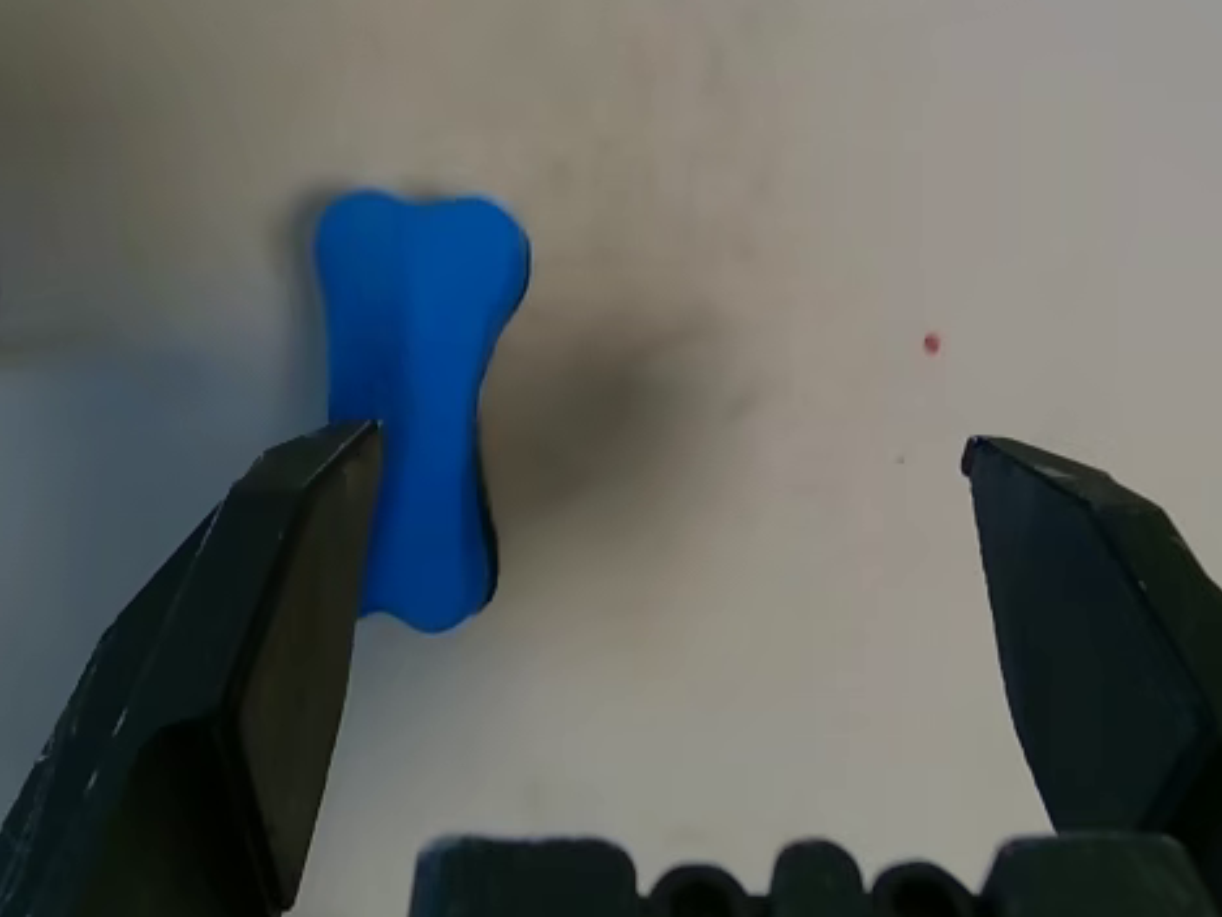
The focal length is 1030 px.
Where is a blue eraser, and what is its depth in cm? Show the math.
Location: (423, 277)
Endpoints: (422, 201), (422, 629)
Apparent span = 629 - 201 = 428 px
Real span ≈ 7.3 cm
Depth = focal length × real span / apparent span = 1030 × 7.3 / 428 = 17.6 cm
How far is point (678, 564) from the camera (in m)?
0.195
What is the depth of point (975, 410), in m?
0.196
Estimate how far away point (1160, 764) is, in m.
0.082
